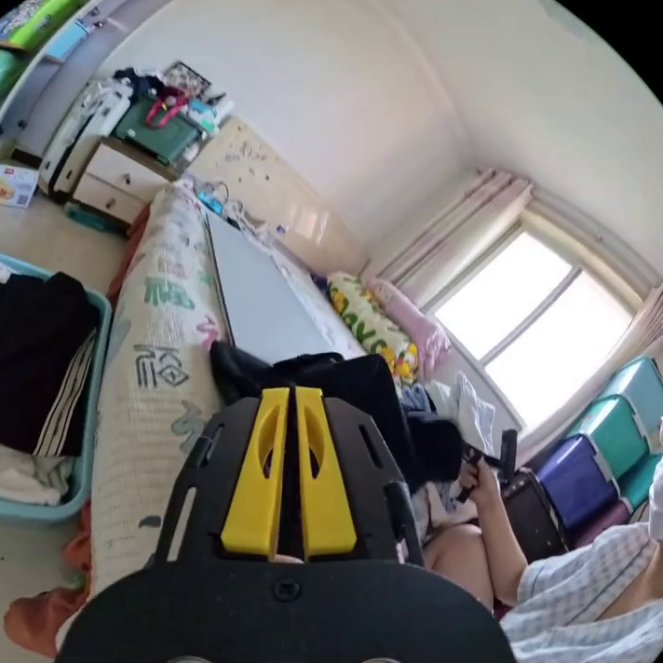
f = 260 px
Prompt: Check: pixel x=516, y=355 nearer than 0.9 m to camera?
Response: no

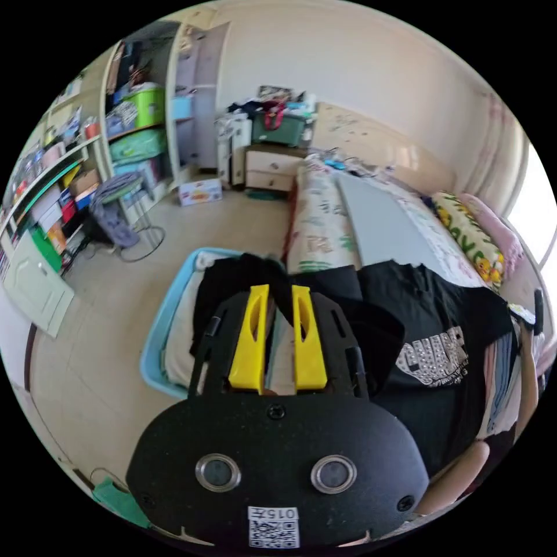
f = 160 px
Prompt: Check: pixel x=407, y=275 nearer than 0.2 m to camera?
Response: no

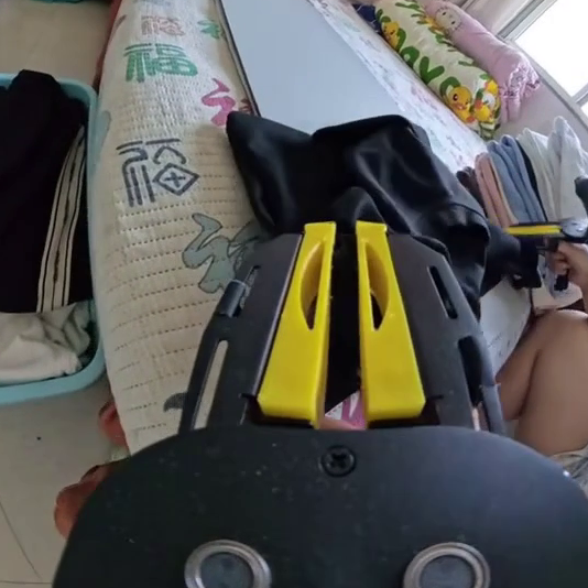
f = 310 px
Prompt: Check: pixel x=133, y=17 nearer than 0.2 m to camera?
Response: no

